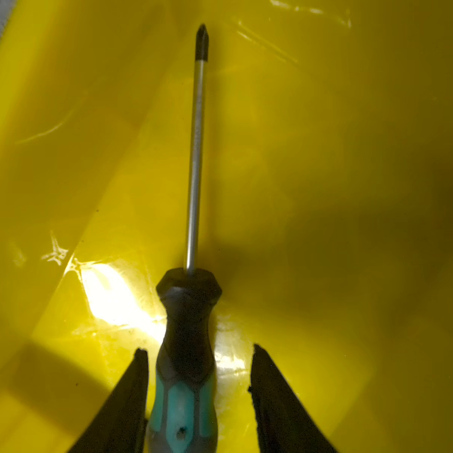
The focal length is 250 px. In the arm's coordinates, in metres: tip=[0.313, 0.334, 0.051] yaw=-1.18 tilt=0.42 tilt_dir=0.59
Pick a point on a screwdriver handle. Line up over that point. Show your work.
Screwdriver handle: pixel (182, 425)
Where the gripper would land: (202, 345)
Error right in the image ≈ -0.007 m
Error up in the image ≈ -0.026 m
Image right, in the arm's axes = (cos(yaw), sin(yaw)) = (cos(-1.18), sin(-1.18)) = (0.381, -0.925)
Image up, in the arm's axes = (-sin(yaw), cos(yaw)) = (0.925, 0.381)
Move = error right * image right + error up * image up = -0.007 * (0.381, -0.925) + (-0.026) * (0.925, 0.381) = (-0.027, -0.003) m
Goal = tip + move = (0.313, 0.334) + (-0.027, -0.003) = (0.286, 0.331) m
Distance to move = sqrt((-0.027)^2 + (-0.003)^2) = 0.027 m
Lined up before the move (within 0.02 m)? 0.027 >= 0.02, so no
